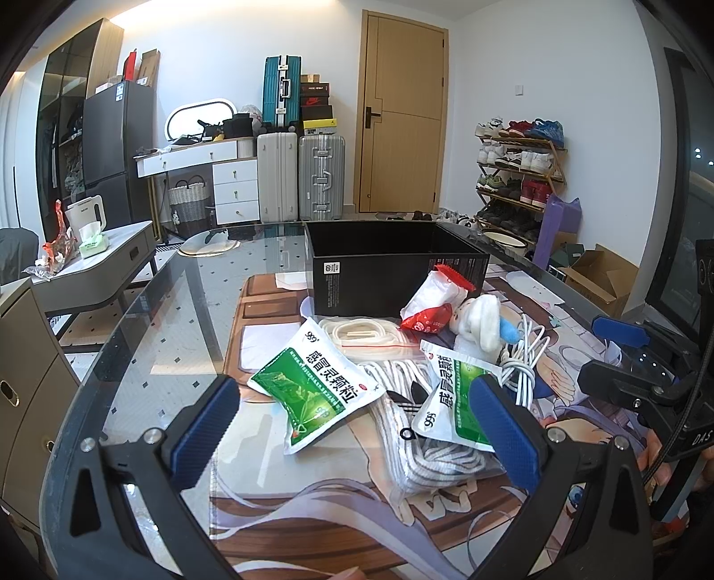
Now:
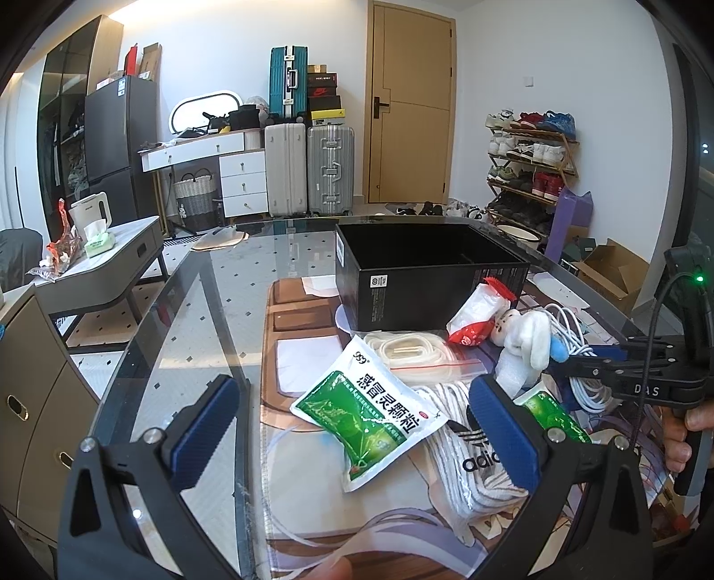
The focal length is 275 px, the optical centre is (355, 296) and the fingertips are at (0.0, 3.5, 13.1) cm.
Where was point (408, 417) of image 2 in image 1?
[348, 388]
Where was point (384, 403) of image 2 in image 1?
[327, 375]
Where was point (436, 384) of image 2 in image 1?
[384, 361]
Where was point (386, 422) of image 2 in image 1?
[327, 392]
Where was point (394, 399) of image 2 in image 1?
[336, 372]
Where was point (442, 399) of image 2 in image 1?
[389, 374]
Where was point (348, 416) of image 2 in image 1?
[294, 386]
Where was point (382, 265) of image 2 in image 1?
[337, 253]
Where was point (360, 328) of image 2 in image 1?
[317, 313]
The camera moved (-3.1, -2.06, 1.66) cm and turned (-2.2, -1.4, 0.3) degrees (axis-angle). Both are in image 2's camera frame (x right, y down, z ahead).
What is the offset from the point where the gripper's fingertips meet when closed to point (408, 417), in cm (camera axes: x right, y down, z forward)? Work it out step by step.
In image 1: (348, 388)
Lens distortion: too large to triangulate
Depth by eye: about 14.6 cm
Right of the camera: about 3.1 cm
Down from the camera: about 7.0 cm
Offset = (right, down, depth) - fingertips = (3.1, 7.0, 14.6) - (0.0, 3.5, 13.1) = (3.1, 3.5, 1.5) cm
Between the fingers? no
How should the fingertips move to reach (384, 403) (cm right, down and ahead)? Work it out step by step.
In image 1: (327, 375)
Lens distortion: small
Corrected for the turn = (327, 375) rotated by (2.2, 1.4, -0.3) degrees = (334, 364)
Parallax in x = 334 - 384 = -50 px
Pixels from centre = 334 - 355 = -21 px
Depth = (focal length * move right - pixels from centre * move ahead) / parallax = (275 * (-3.1) - (-21) * 1.66) / (-50) = (-852.5 - (-34.86)) / (-50) = -817.64 / (-50) = 16.4 cm
Right of the camera: about 1.8 cm
Down from the camera: about 6.7 cm
Offset = (right, down, depth) - fingertips = (1.8, 6.7, 16.4) - (0.0, 3.5, 13.1) = (1.8, 3.2, 3.3) cm
Between the fingers? no
